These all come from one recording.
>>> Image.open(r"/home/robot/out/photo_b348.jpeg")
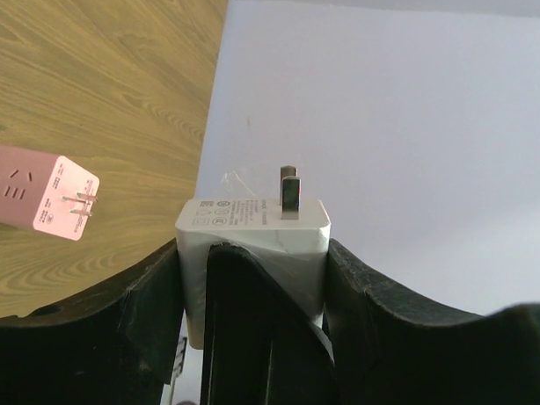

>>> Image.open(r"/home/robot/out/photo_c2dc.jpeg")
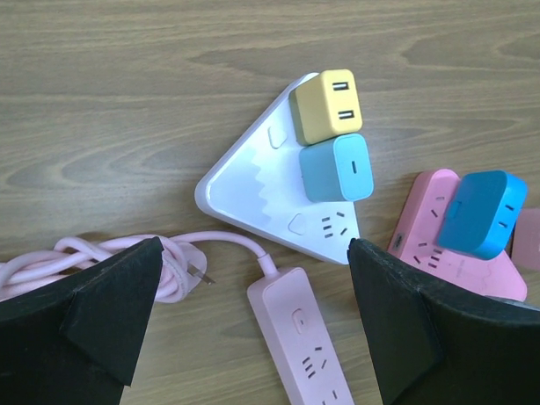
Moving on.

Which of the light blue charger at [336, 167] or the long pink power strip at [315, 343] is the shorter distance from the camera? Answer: light blue charger
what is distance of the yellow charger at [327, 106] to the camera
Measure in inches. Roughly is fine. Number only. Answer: 8
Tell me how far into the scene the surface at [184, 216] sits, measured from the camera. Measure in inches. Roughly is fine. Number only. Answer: 11
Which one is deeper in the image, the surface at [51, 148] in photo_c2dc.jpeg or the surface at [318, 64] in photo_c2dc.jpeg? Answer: surface at [318, 64] in photo_c2dc.jpeg
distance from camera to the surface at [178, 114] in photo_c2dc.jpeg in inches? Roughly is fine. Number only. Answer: 11
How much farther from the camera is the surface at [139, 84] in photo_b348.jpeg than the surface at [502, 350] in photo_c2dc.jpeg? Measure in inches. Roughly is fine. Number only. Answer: 16
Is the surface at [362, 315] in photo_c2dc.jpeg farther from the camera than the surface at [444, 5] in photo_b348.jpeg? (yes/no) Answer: No
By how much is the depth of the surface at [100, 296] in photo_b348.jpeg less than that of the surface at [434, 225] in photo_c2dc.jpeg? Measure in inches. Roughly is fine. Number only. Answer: 8
